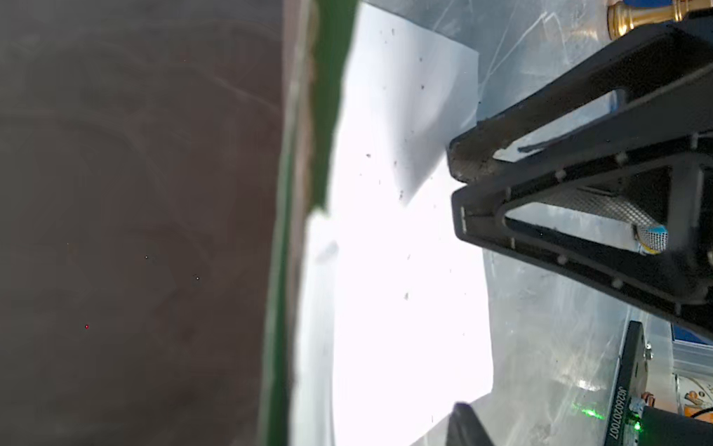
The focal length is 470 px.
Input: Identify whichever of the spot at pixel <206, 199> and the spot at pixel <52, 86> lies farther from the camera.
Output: spot at pixel <206, 199>
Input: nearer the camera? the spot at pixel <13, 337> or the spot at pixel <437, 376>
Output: spot at pixel <13, 337>
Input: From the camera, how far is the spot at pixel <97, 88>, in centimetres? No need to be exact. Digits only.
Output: 8
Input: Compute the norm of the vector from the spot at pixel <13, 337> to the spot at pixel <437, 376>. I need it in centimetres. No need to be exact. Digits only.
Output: 13
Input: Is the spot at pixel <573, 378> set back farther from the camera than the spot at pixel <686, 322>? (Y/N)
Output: Y
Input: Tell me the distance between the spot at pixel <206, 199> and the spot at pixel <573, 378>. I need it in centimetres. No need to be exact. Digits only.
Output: 28
